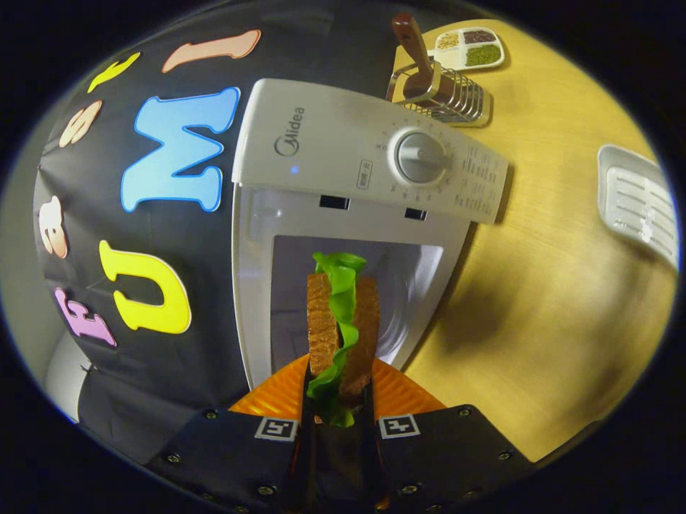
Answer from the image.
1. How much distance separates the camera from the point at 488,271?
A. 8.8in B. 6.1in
A.
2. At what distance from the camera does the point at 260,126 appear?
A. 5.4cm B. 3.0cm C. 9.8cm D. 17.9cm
C.
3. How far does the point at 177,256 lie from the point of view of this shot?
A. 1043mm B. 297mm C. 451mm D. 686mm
C.
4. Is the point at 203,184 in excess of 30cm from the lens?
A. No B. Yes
B.
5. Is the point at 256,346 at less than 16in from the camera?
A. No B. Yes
B.
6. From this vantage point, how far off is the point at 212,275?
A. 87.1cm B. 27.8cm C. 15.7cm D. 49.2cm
D.
